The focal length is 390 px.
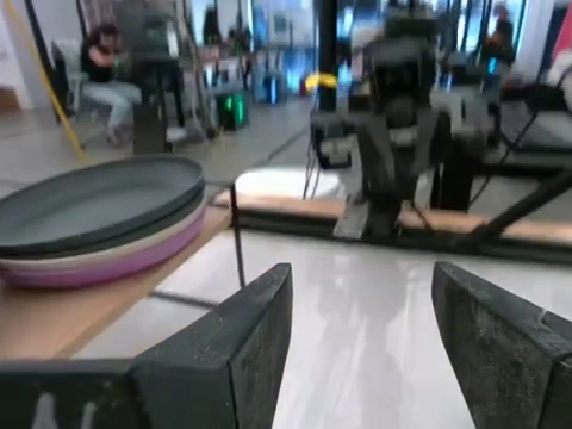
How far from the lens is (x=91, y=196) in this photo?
420 mm

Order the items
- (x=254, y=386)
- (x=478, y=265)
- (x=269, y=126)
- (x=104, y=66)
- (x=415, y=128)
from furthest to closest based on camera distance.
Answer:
(x=269, y=126) > (x=104, y=66) > (x=478, y=265) > (x=415, y=128) > (x=254, y=386)

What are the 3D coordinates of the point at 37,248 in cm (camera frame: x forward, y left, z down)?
(29.4, 17.7, 2.4)

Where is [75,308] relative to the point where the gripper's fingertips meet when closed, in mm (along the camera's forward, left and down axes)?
(196, 178, 50)

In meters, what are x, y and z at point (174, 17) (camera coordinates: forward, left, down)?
(3.928, 1.085, -1.944)

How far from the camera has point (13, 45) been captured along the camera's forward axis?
518.4 cm

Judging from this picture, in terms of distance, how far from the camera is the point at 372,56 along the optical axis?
372 mm

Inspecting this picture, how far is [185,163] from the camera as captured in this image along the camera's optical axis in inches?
16.06

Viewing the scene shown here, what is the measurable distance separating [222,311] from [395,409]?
0.357 metres

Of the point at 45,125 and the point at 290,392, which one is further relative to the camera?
the point at 45,125

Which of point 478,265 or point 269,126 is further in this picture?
point 269,126

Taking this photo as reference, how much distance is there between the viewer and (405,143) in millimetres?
374

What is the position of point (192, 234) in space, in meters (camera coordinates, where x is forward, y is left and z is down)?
(0.368, 0.085, 0.018)

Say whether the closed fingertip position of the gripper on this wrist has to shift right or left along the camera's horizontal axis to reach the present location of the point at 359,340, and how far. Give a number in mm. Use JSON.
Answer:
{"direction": "right", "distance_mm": 66}

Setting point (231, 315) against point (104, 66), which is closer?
point (231, 315)

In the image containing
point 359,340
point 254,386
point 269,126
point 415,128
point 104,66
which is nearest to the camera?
point 254,386

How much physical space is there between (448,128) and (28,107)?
649.0 cm

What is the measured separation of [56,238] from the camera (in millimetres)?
293

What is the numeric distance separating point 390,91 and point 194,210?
220 millimetres

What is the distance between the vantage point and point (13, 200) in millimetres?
383

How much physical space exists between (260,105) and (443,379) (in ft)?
17.420

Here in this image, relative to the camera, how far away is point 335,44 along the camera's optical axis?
0.955m

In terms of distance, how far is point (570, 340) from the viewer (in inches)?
2.26

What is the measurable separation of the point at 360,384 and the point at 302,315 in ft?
0.431

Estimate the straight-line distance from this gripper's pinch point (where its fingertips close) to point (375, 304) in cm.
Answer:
42.9

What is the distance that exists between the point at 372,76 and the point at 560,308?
39.4 cm

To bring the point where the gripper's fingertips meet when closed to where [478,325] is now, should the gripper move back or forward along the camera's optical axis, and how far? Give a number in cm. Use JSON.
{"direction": "back", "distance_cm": 3.3}
